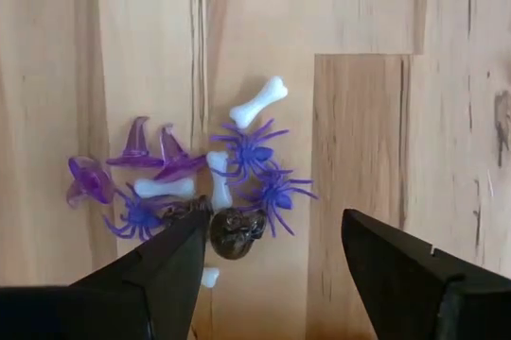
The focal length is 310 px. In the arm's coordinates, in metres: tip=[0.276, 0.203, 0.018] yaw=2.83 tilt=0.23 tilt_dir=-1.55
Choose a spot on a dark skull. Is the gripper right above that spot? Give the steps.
Dark skull: pixel (237, 232)
Where the gripper would land: (277, 204)
Error right in the image ≈ -0.016 m
Error up in the image ≈ -0.009 m
Image right, in the arm's axes = (cos(yaw), sin(yaw)) = (cos(2.83), sin(2.83)) = (-0.952, 0.307)
Image up, in the arm's axes = (-sin(yaw), cos(yaw)) = (-0.307, -0.952)
Move = error right × image right + error up × image up = -0.016 × (-0.952, 0.307) + (-0.009) × (-0.307, -0.952) = (0.018, 0.004) m
Goal = tip + move = (0.276, 0.203) + (0.018, 0.004) = (0.294, 0.207) m
Distance to move = √(0.018² + 0.004²) = 0.018 m
Lined up (within 0.02 m)? 0.018 < 0.02, so yes
